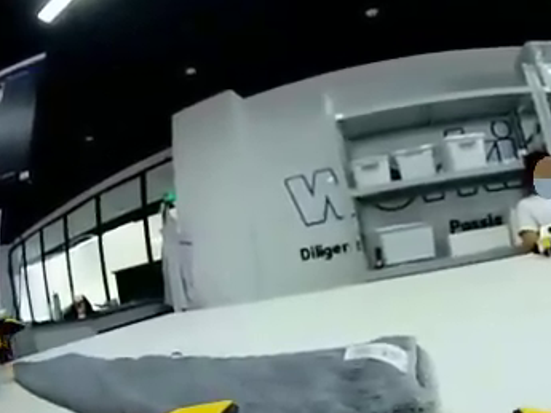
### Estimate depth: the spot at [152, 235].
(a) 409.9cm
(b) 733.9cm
a

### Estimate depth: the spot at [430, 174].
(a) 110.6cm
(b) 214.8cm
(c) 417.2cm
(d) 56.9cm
b

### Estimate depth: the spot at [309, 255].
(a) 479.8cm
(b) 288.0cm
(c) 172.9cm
b

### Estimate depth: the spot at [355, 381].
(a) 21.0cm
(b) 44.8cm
a

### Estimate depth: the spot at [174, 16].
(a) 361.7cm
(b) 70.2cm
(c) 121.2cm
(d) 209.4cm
d

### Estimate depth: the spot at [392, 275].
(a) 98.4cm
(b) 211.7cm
b

